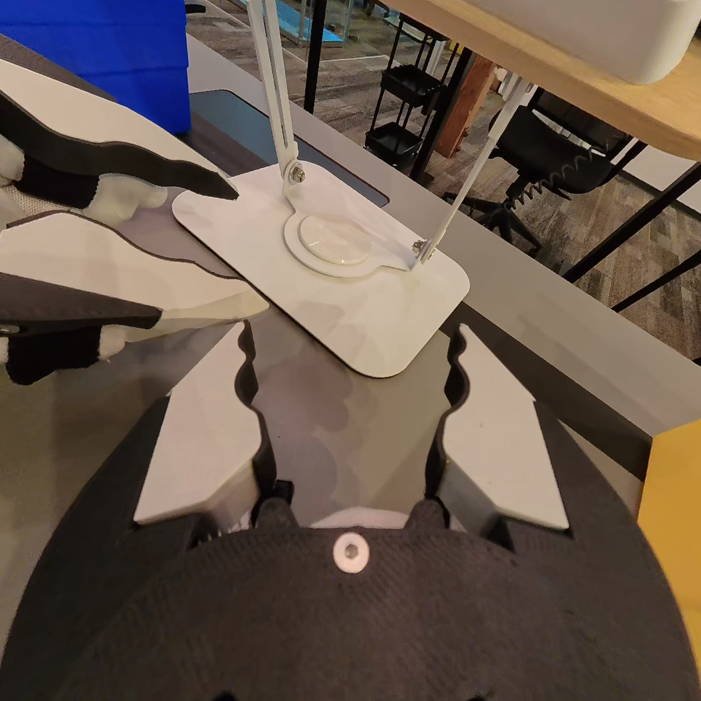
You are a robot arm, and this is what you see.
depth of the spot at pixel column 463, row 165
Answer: 225.0 cm
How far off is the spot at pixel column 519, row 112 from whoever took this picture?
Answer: 130.0 cm
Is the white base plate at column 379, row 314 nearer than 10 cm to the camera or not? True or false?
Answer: False
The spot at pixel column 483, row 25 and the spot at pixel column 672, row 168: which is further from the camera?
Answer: The spot at pixel column 672, row 168
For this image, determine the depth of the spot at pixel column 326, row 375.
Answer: 19.1 cm
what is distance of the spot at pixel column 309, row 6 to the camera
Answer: 291.7 cm
